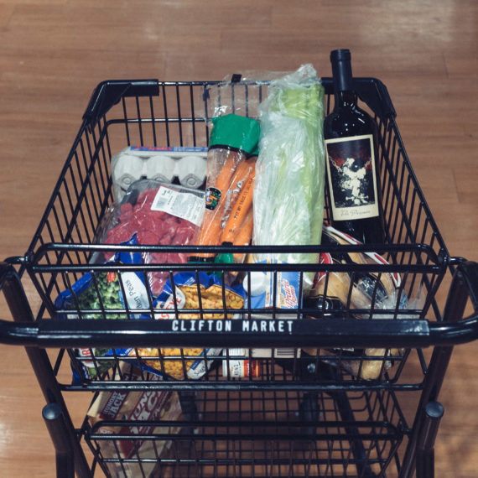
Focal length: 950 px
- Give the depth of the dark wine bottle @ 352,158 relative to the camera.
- 4.1 feet.
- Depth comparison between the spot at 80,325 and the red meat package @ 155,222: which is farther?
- The red meat package @ 155,222.
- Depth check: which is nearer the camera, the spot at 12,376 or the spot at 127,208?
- The spot at 127,208.
